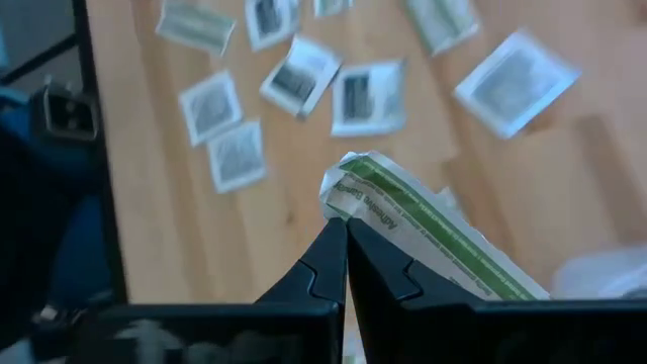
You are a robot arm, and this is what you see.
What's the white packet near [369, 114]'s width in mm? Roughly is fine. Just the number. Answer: 53
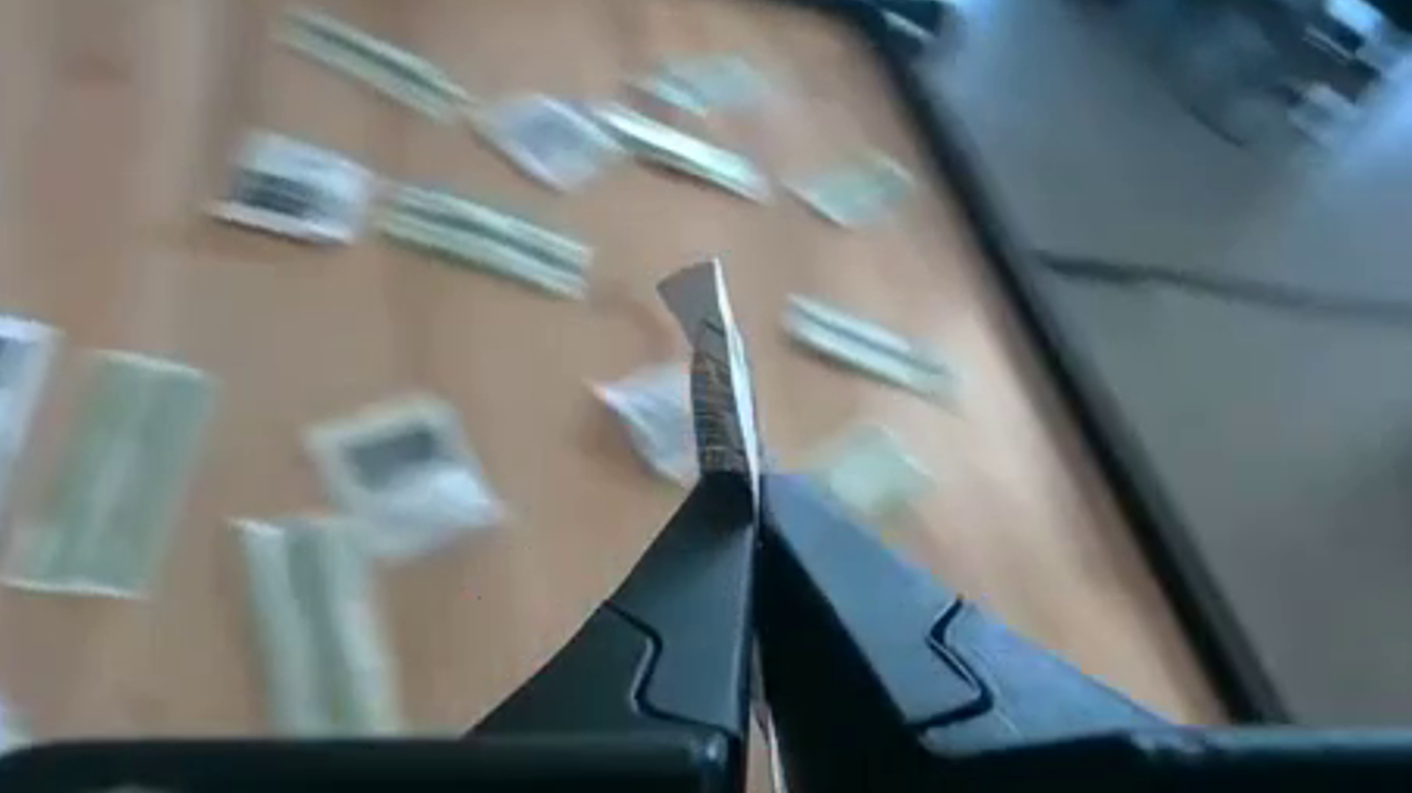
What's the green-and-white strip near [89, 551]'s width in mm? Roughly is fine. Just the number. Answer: 37
